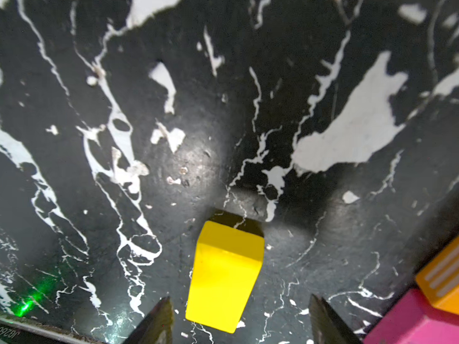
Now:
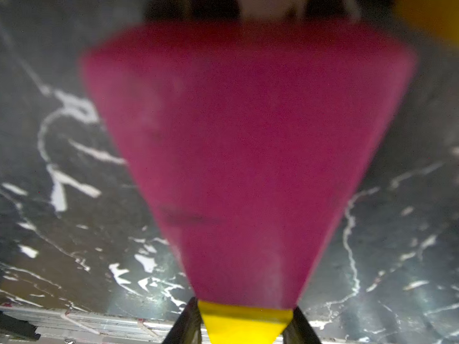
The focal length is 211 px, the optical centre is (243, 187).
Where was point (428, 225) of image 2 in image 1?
out of view
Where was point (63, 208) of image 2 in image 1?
[304, 313]
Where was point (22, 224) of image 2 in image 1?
[266, 313]
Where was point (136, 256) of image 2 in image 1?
[308, 340]
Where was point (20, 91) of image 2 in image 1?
[351, 284]
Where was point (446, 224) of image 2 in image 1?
out of view
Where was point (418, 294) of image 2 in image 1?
out of view
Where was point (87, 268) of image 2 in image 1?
[262, 340]
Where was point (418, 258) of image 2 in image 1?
out of view
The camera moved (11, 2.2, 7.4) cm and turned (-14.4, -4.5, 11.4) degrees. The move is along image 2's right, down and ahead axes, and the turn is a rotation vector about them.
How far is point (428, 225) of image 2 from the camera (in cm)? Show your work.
In image 1: out of view, so can't triangulate
Depth by eye ≈ 5.2 cm
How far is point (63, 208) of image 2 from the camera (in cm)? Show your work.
In image 1: (304, 313)
Lens distortion: small, but non-square pixels can throw off triangulation
Depth by eye ≈ 6.1 cm
